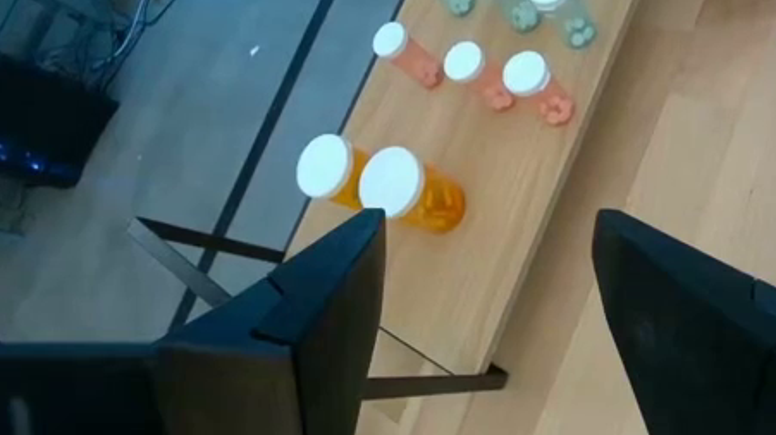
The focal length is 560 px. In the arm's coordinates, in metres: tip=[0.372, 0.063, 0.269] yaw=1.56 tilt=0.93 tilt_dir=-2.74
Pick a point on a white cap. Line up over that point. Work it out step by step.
White cap: at (393, 177)
Going straight down, the gripper lands at: (682, 369)
Offset right in the image ≈ -0.131 m
Offset up in the image ≈ 0.107 m
Image right, in the arm's axes = (cos(yaw), sin(yaw)) = (cos(1.56), sin(1.56)) = (0.011, 1.000)
Image up, in the arm's axes = (-sin(yaw), cos(yaw)) = (-1.000, 0.011)
Move = offset right * image right + offset up * image up = -0.131 * (0.011, 1.000) + 0.107 * (-1.000, 0.011) = (-0.108, -0.130) m
Goal = tip + move = (0.372, 0.063) + (-0.108, -0.130) = (0.264, -0.067) m
Distance to move = sqrt((-0.108)^2 + (-0.130)^2) = 0.169 m
Lined up to begin with (within 0.02 m)? 0.169 >= 0.02, so no
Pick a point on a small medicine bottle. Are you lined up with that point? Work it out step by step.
Small medicine bottle: at (530, 83)
Going straight down, the gripper lands at: (682, 369)
Offset right in the image ≈ -0.040 m
Offset up in the image ≈ 0.146 m
Image right, in the arm's axes = (cos(yaw), sin(yaw)) = (cos(1.56), sin(1.56)) = (0.011, 1.000)
Image up, in the arm's axes = (-sin(yaw), cos(yaw)) = (-1.000, 0.011)
Move = offset right * image right + offset up * image up = -0.040 * (0.011, 1.000) + 0.146 * (-1.000, 0.011) = (-0.146, -0.038) m
Goal = tip + move = (0.372, 0.063) + (-0.146, -0.038) = (0.226, 0.025) m
Distance to move = sqrt((-0.146)^2 + (-0.038)^2) = 0.151 m
Lined up (within 0.02 m)? 0.151 >= 0.02, so no
